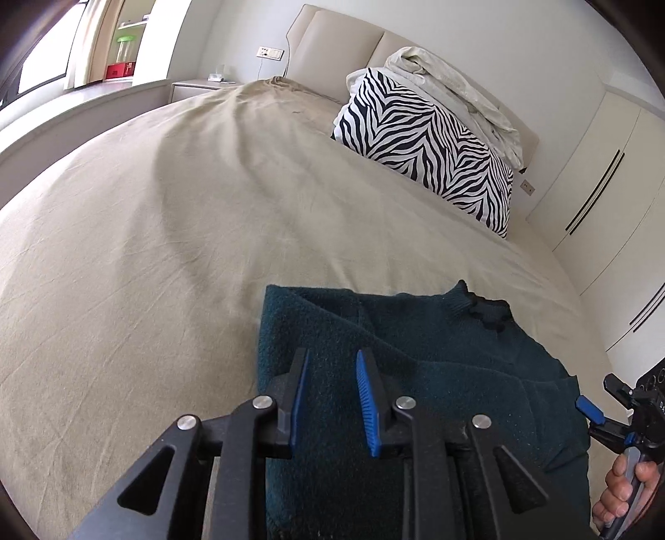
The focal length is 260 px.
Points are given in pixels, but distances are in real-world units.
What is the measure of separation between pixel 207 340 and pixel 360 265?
163 mm

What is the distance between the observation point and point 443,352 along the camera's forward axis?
0.676 ft

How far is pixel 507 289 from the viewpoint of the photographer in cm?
37.9

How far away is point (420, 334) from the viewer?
21.0 centimetres

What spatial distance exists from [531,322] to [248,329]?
0.452 meters

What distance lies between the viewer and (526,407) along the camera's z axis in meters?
0.177

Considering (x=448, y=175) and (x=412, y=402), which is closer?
(x=412, y=402)

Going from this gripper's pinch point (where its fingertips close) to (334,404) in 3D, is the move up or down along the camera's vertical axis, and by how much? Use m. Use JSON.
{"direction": "down", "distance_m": 0.031}

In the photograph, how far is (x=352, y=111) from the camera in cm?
54.1

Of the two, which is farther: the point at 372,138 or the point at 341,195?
the point at 372,138

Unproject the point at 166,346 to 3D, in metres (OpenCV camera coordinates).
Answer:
(-0.093, 0.035, 0.119)

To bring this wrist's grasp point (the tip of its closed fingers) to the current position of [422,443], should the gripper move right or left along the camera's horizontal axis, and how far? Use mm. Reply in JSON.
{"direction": "right", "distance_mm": 25}

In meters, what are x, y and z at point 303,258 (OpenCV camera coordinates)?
(-0.025, -0.023, 0.223)

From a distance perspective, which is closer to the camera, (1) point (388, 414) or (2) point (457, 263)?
(1) point (388, 414)

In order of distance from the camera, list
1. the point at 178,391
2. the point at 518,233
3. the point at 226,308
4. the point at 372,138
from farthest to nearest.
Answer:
the point at 518,233 → the point at 372,138 → the point at 226,308 → the point at 178,391

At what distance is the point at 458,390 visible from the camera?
6.67 inches

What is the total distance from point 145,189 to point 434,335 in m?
0.311

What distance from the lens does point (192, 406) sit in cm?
10.6

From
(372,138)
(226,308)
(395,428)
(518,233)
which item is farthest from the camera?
(518,233)

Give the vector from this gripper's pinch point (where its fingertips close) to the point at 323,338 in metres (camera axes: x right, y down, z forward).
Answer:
(-0.005, -0.001, 0.025)

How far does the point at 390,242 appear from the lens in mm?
302

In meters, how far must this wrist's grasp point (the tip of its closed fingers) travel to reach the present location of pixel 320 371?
0.020

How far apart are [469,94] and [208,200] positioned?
859 millimetres

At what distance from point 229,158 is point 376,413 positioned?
33.8cm

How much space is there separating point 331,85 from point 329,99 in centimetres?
9.5

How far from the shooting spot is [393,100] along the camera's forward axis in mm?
518

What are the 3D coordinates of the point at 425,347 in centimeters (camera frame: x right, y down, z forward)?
(7.9, 5.3, 20.2)
